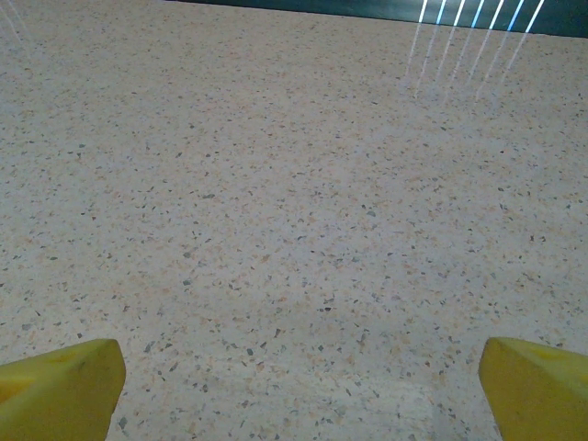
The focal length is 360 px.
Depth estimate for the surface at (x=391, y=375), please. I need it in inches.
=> 6.4 in
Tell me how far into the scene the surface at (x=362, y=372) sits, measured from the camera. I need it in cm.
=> 16.3 cm
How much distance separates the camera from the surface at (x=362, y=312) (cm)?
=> 18.0 cm
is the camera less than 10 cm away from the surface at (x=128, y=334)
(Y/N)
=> N
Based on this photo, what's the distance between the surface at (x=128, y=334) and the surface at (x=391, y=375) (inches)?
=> 4.9 in
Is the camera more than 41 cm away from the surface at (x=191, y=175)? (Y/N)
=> N
